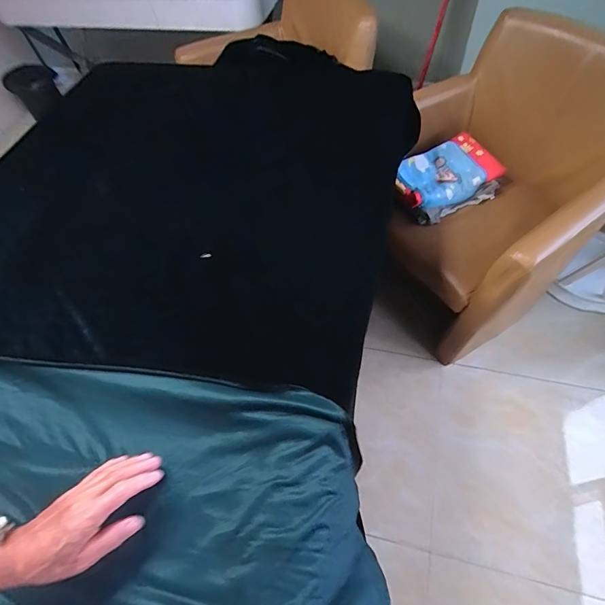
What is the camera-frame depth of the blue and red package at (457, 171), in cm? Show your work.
Opposite edges: (403, 196), (490, 153)
True size across the view: about 29.7 cm
Size in the image = sqrt((490 - 403)^2 + (196 - 153)^2) = 97 px
Focal length: about 380 px
Distance = focal length * true size / size in the image = 380 * 29.7 / 97 = 116.4 cm
